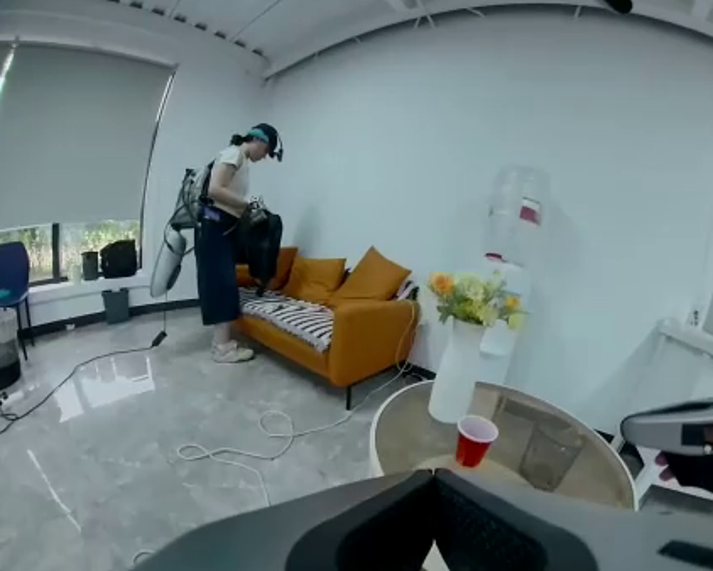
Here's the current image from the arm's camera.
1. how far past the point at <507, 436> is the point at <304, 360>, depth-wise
around 0.83 meters
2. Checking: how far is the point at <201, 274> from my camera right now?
around 1.59 meters
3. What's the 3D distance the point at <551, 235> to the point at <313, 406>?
around 1.55 meters
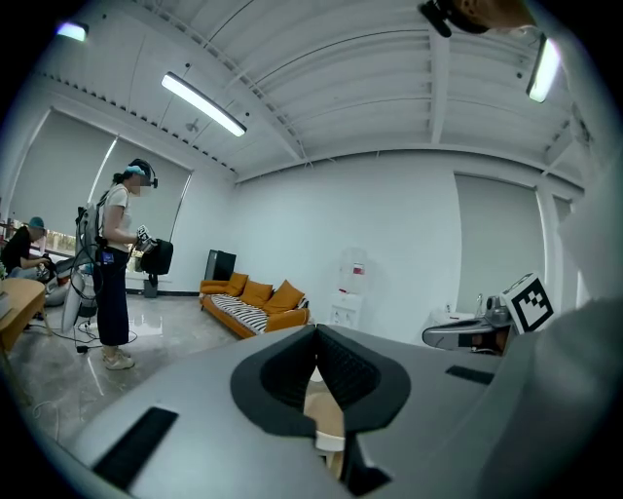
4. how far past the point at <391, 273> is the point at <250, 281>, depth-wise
around 0.73 meters
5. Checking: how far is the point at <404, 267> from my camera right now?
around 1.43 meters
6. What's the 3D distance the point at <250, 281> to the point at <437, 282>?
around 2.48 meters
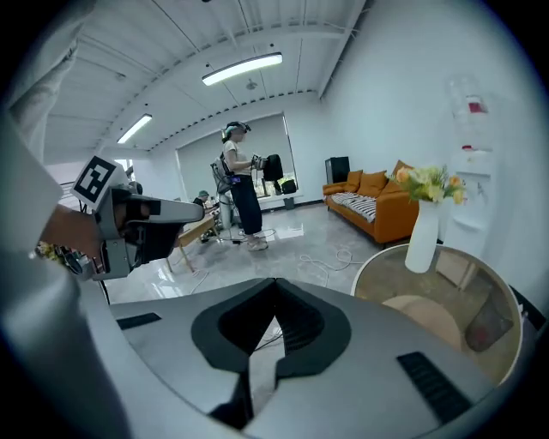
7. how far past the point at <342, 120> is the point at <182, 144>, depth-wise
around 1.15 meters
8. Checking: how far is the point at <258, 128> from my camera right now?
around 3.13 meters
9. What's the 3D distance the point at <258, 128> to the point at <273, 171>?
around 2.61 meters
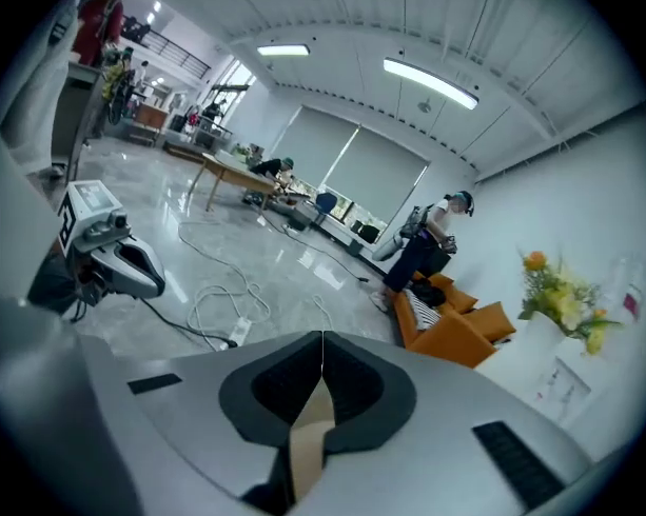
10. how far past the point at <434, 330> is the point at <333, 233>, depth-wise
around 2.67 meters
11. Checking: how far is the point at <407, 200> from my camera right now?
around 2.94 meters
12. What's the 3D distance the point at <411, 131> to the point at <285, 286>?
around 3.75 meters
